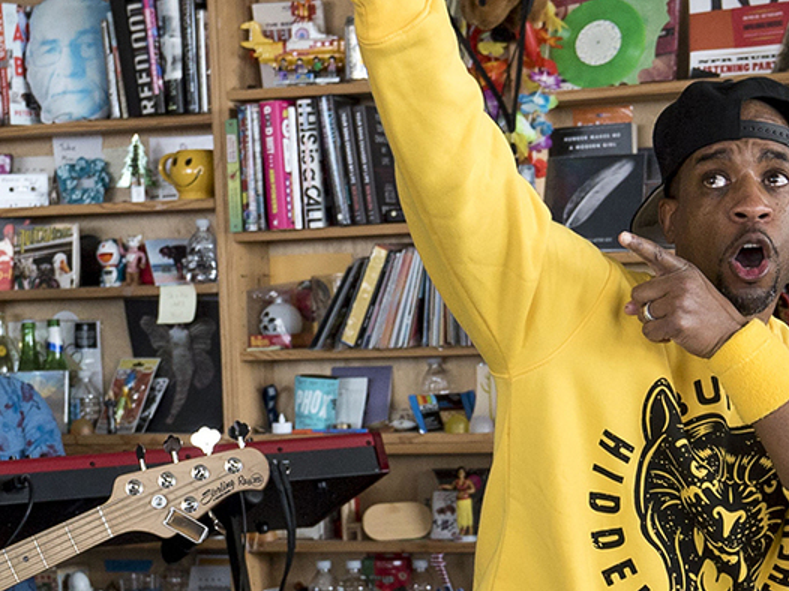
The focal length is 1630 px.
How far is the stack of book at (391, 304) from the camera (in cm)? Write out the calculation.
Endpoints: (312, 345), (470, 340)
True size ≈ 38.9 cm
Size in the image = √((470 − 312)² + (345 − 340)²) = 158 px
Depth = focal length × true size ÷ size in the image = 1630 × 38.9 ÷ 158 = 401.3 cm
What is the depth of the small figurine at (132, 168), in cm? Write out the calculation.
Endpoints: (143, 143), (129, 199)
True size ≈ 14.9 cm
Size in the image = √((143 − 129)² + (199 − 143)²) = 58 px
Depth = focal length × true size ÷ size in the image = 1630 × 14.9 ÷ 58 = 418.7 cm
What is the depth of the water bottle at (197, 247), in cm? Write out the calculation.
Endpoints: (198, 218), (200, 283)
True size ≈ 16.5 cm
Size in the image = √((200 − 198)² + (283 − 218)²) = 65 px
Depth = focal length × true size ÷ size in the image = 1630 × 16.5 ÷ 65 = 413.8 cm
